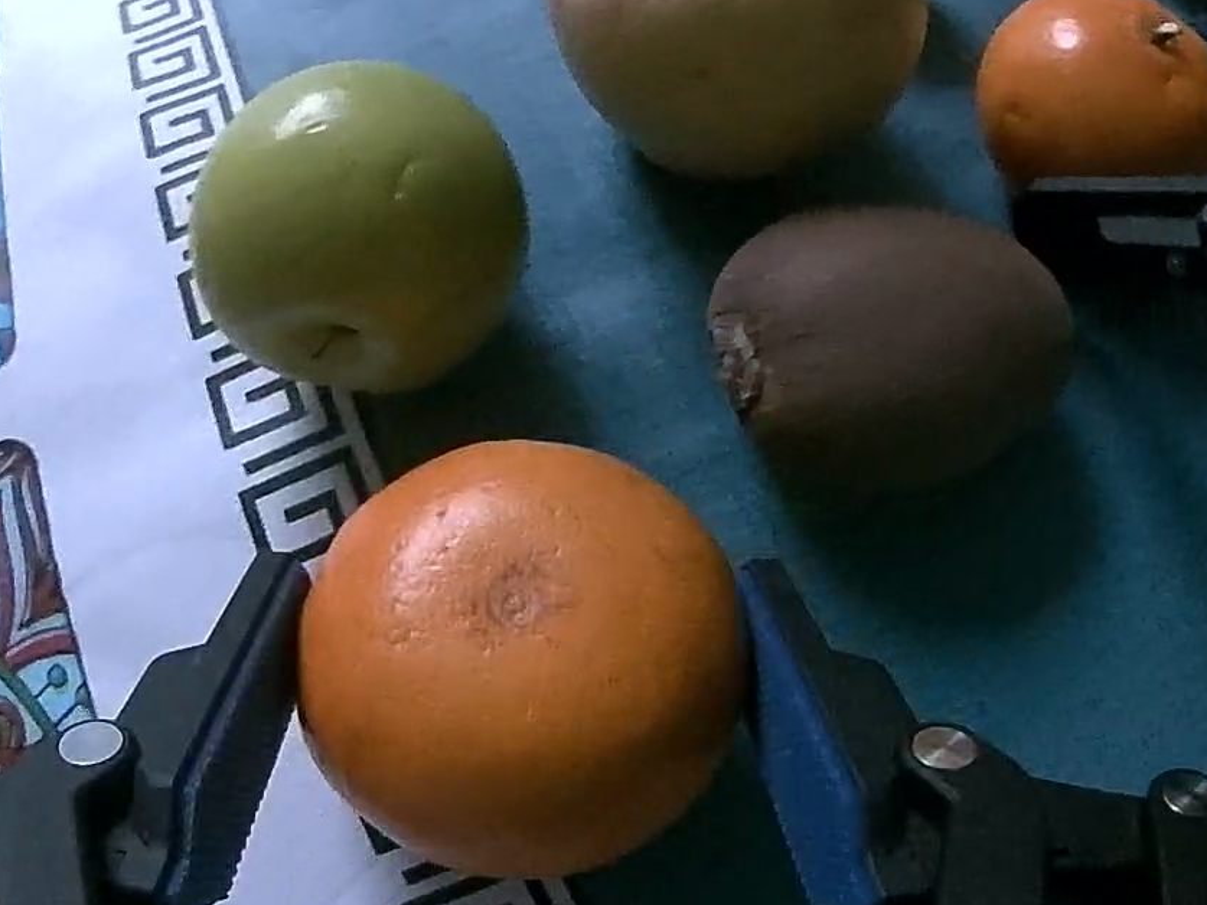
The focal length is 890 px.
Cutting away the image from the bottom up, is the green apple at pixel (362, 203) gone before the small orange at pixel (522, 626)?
no

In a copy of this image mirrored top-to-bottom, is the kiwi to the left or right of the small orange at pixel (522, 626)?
right

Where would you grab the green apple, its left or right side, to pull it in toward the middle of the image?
right

